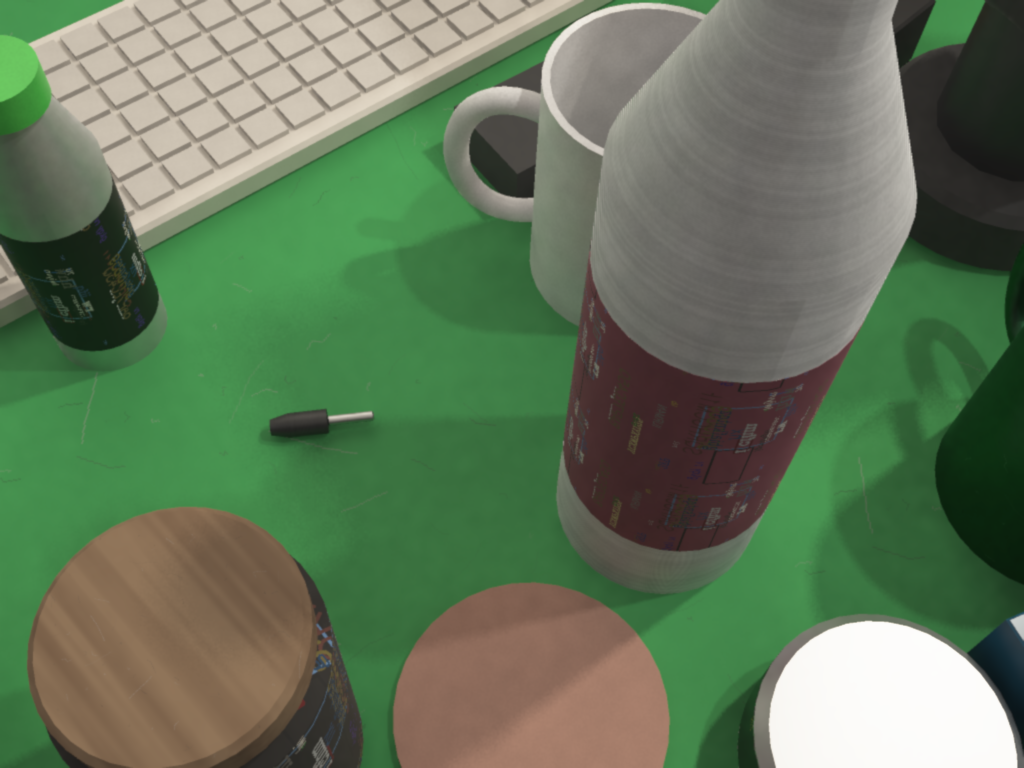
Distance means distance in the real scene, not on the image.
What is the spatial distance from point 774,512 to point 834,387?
64 mm

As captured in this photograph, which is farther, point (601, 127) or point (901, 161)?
point (601, 127)

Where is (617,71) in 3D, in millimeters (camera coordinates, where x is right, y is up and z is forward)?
(41, 123, 452)

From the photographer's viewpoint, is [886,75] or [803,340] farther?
[803,340]

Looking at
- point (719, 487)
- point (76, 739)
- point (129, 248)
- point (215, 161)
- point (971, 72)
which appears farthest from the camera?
point (215, 161)

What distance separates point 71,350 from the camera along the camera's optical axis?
452mm

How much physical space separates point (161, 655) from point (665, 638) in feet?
0.637

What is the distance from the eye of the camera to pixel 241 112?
512mm

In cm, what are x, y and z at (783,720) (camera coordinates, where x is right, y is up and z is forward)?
(8.5, -10.6, 36.2)

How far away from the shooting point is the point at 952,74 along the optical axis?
0.484m

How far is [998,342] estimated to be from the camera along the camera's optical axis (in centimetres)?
48.0

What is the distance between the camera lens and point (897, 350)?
1.565 feet

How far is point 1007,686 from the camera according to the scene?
37.7cm

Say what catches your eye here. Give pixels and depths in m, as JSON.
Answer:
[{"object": "plug", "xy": [313, 422], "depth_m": 0.442}]

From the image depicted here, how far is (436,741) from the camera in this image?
38.7 cm

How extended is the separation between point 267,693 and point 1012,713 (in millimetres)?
249

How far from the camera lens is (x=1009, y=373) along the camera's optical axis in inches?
15.19

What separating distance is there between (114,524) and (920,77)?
0.387 meters
